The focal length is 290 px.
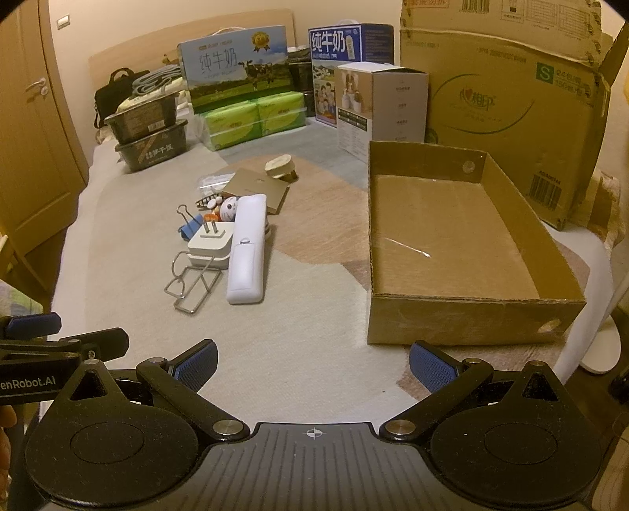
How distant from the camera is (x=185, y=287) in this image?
32.4 cm

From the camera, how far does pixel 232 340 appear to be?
26.8 cm

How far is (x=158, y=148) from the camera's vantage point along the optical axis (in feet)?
2.02

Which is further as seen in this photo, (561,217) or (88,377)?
(561,217)

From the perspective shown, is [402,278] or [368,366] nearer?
[368,366]

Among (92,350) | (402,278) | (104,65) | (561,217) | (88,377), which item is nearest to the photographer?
(88,377)

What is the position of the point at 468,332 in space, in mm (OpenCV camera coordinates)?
(133, 51, 224)

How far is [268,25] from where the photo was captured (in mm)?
1373

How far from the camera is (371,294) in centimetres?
21.7

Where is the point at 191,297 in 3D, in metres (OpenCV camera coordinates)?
(-0.138, 0.028, 0.311)

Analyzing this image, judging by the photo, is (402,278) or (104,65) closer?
(402,278)

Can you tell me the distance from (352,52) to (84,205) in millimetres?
713

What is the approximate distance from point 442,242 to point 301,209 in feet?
0.66

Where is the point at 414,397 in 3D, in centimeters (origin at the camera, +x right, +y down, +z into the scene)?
(8.2, 10.1, 21.4)

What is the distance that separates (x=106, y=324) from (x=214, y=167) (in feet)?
1.31

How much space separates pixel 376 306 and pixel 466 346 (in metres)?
0.11

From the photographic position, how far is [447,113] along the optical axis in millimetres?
444

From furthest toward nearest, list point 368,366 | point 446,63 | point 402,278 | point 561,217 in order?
point 446,63 → point 561,217 → point 402,278 → point 368,366

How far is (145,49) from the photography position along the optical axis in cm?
107.6

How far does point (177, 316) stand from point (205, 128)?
20.12 inches

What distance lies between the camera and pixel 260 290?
299mm

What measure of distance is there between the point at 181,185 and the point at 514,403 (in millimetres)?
599

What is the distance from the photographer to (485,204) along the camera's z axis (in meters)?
0.40
